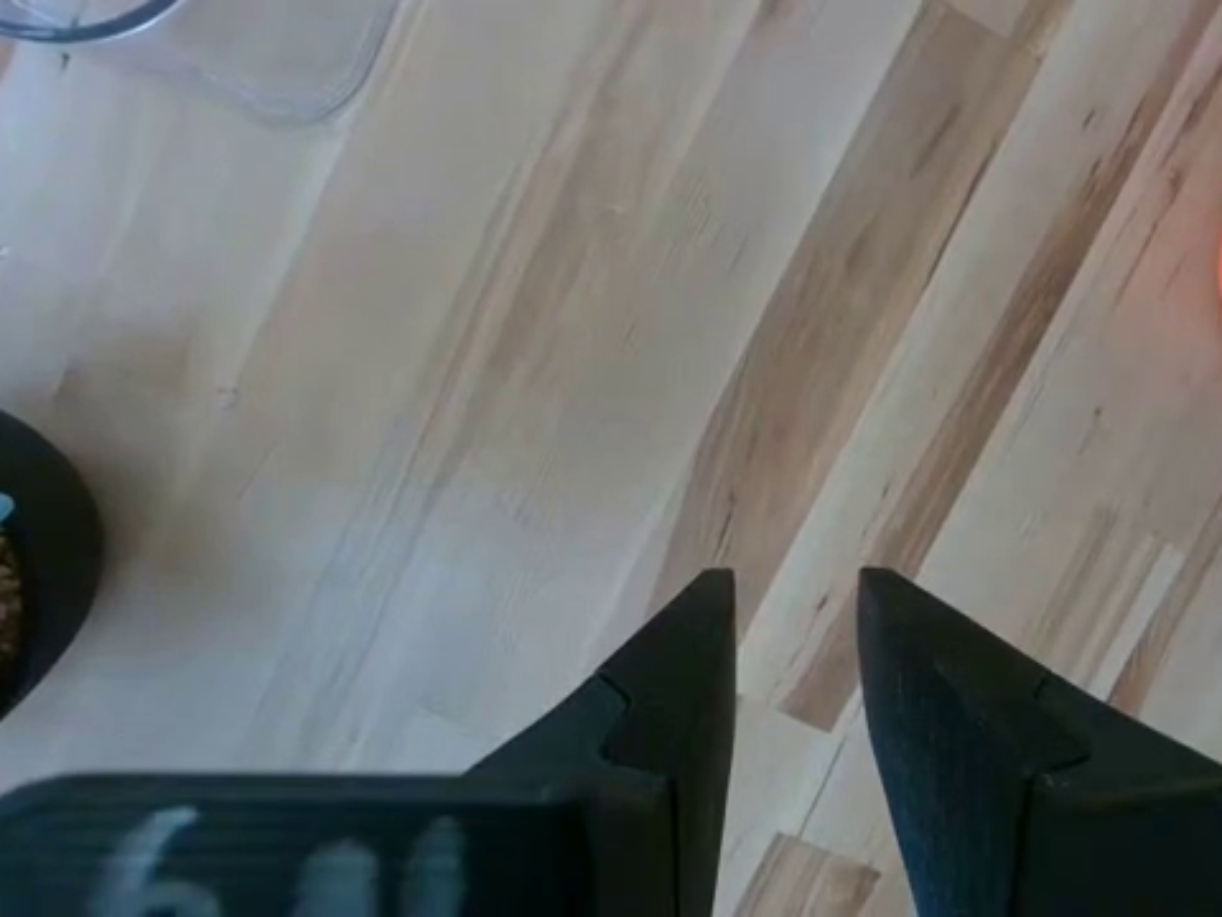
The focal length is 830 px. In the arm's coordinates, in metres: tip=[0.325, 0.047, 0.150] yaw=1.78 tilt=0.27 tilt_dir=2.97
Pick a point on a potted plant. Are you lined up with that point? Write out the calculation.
Potted plant: pixel (3, 510)
Spot straight below the gripper: (715, 475)
Gap right in the picture ≈ -0.160 m
Gap up in the picture ≈ 0.003 m
Picture right, in the arm's axes = (cos(yaw), sin(yaw)) = (cos(1.78), sin(1.78)) = (-0.208, 0.978)
Picture up, in the arm's axes = (-sin(yaw), cos(yaw)) = (-0.978, -0.208)
Move = gap right × picture right + gap up × picture up = -0.160 × (-0.208, 0.978) + 0.003 × (-0.978, -0.208) = (0.030, -0.157) m
New position = tip + move = (0.325, 0.047) + (0.030, -0.157) = (0.355, -0.110) m
Distance to move = √(0.030² + (-0.157)²) = 0.160 m
Lined up (within 0.02 m)? 0.160 ≥ 0.02, so no
